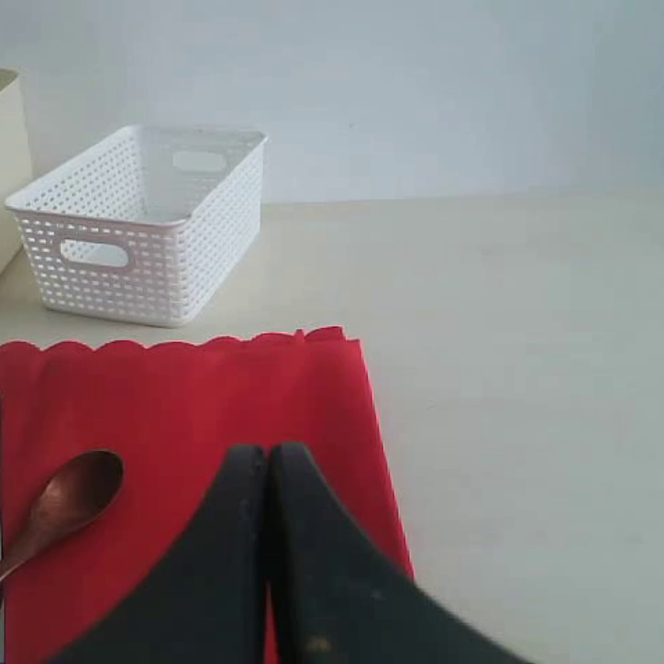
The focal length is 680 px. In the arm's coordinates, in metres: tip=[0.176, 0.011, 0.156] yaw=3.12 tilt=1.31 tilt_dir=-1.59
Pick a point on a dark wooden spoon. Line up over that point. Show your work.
Dark wooden spoon: pixel (74, 490)
Where the gripper would land: below the image
Gap right in the image ≈ -0.099 m
Gap up in the image ≈ 0.161 m
Image right, in the arm's axes = (cos(yaw), sin(yaw)) = (cos(3.12), sin(3.12)) = (-1.000, 0.022)
Image up, in the arm's axes = (-sin(yaw), cos(yaw)) = (-0.022, -1.000)
Move = gap right × image right + gap up × image up = -0.099 × (-1.000, 0.022) + 0.161 × (-0.022, -1.000) = (0.095, -0.163) m
Goal = tip + move = (0.176, 0.011) + (0.095, -0.163) = (0.271, -0.152) m
Length of the move = √(0.095² + (-0.163)²) = 0.189 m
Lined up before moving (within 0.02 m)? 0.189 ≥ 0.02, so no
